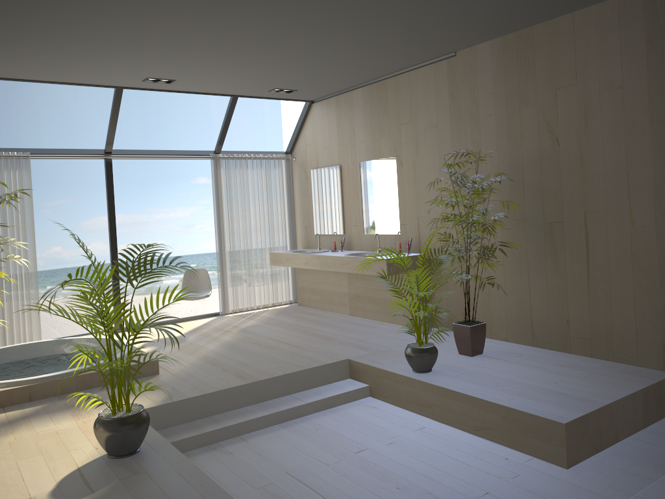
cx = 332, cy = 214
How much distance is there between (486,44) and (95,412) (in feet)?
14.5

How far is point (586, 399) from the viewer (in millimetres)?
3665

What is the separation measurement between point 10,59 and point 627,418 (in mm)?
5519

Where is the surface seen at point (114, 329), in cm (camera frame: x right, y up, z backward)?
(-119, -62, -313)

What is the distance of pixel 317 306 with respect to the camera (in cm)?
757

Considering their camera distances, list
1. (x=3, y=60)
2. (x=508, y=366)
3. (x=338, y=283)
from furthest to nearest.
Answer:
(x=338, y=283) > (x=3, y=60) > (x=508, y=366)

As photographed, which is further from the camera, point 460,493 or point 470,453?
point 470,453

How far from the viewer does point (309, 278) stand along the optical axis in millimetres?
7693

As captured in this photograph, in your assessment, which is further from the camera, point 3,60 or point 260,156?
point 260,156

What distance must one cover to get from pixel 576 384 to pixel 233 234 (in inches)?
186

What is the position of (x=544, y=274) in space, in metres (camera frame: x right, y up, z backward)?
(1.81, -0.51, -4.90)

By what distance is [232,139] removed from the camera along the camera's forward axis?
17.8 meters

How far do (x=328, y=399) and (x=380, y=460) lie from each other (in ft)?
3.38

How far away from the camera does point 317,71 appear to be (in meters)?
6.02

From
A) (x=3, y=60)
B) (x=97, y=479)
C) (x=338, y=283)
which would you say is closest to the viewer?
(x=97, y=479)

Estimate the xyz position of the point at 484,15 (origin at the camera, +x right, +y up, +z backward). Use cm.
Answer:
(120, 157, -452)

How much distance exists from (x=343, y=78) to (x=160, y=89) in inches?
81.0

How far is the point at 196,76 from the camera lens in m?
5.94

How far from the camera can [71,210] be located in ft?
52.4

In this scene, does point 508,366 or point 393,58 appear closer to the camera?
point 508,366

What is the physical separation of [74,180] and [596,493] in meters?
15.8

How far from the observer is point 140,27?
434 centimetres

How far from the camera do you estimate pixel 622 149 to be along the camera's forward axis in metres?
4.30
